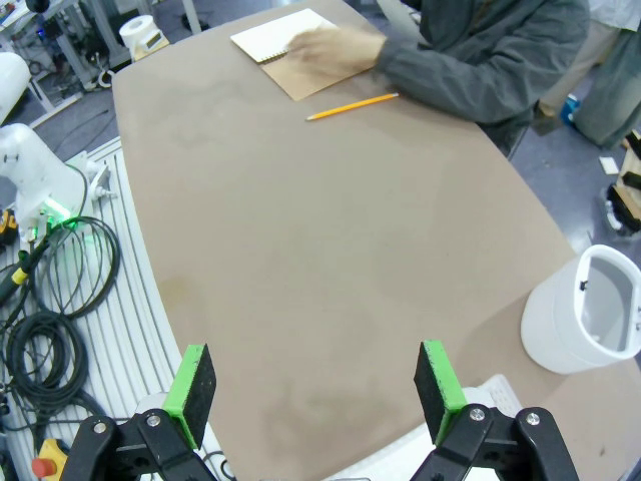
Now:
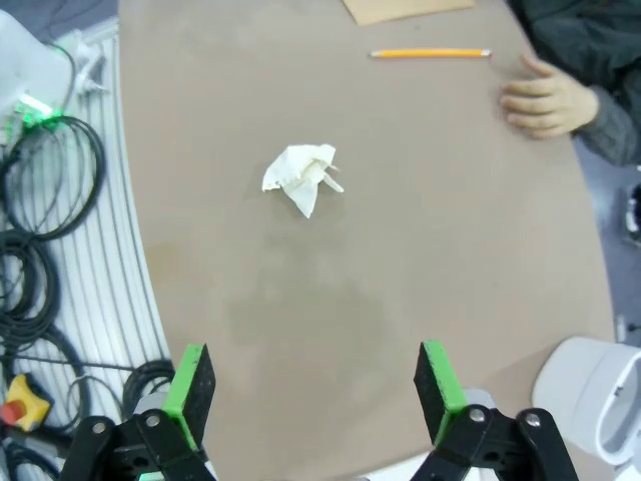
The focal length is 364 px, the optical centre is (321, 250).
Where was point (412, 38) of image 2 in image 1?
[336, 100]
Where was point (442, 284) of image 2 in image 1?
[401, 264]
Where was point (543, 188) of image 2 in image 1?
[469, 175]
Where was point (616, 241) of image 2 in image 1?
[605, 241]
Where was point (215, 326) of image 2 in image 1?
[220, 334]
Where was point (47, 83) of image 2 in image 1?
[65, 190]
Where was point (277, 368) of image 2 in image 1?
[277, 360]
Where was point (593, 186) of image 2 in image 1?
[568, 204]
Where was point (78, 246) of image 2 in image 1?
[101, 319]
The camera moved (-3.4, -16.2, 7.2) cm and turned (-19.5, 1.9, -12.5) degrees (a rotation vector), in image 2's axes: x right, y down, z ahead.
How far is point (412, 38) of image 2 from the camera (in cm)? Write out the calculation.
Match in image 1: (336, 100)
Lens distortion: too large to triangulate
Estimated depth: about 42.0 cm
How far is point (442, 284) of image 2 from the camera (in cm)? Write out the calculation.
Match in image 1: (401, 264)
Lens distortion: small
With the camera's turn undone = (401, 264) rotated by (19.5, -1.9, 12.5) degrees = (400, 155)
Parallax in y = 155 - 284 = -129 px
Pixels from centre = 155 - 250 = -95 px
Depth = (focal length * move down - pixels from centre * move ahead) / parallax = (364 * (-16.2) - (-95) * 7.2) / (-129) = (-5896.8 - (-684)) / (-129) = -5212.8 / (-129) = 40.4 cm
